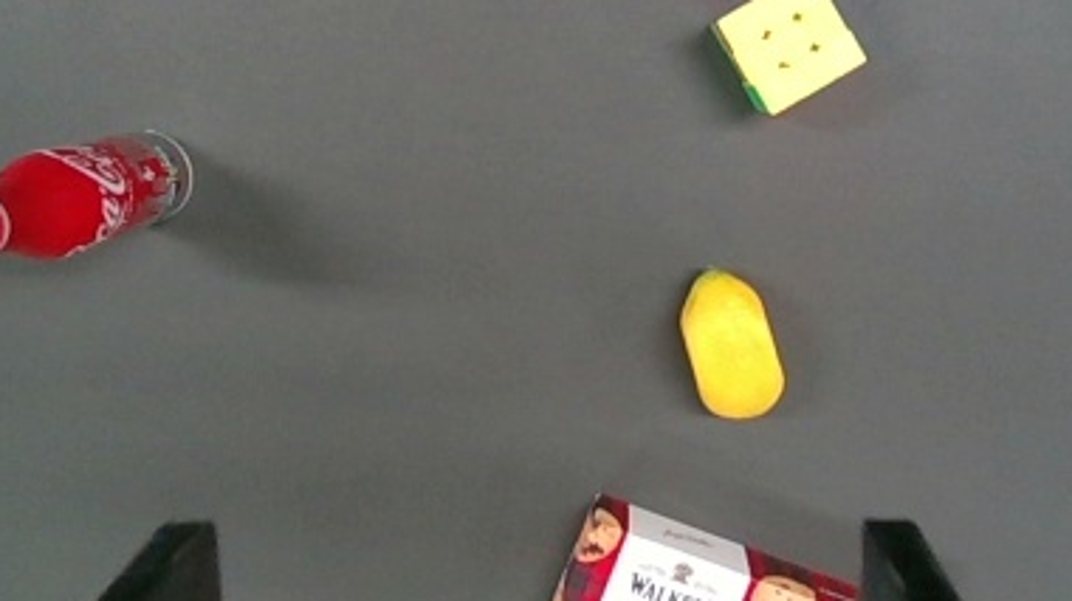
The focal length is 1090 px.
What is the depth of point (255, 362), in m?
0.633
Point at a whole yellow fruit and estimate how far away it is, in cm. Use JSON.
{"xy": [732, 348], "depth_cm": 58.3}
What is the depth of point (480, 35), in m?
0.614
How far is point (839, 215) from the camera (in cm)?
62.3
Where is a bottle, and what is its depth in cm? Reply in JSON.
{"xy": [55, 201], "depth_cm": 49.3}
